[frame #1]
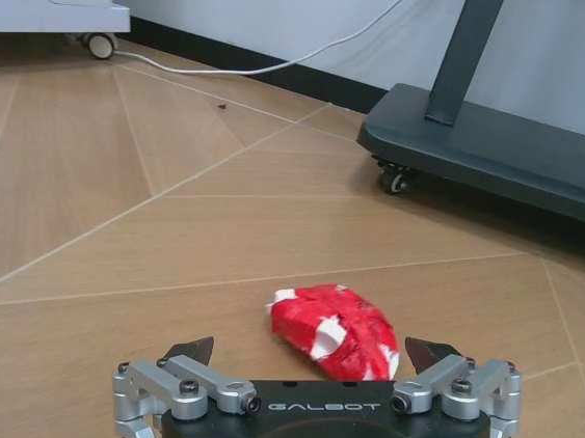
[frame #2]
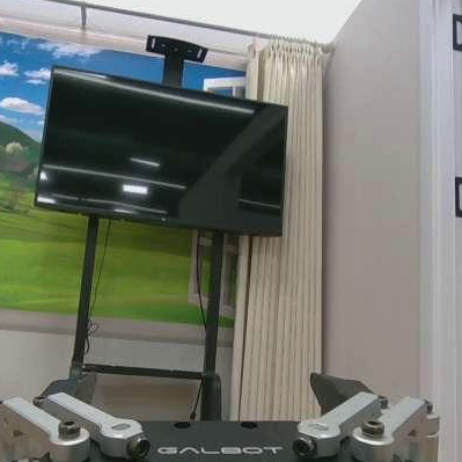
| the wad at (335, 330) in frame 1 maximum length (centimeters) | 8.9 |
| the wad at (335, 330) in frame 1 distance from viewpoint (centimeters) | 24.0 |
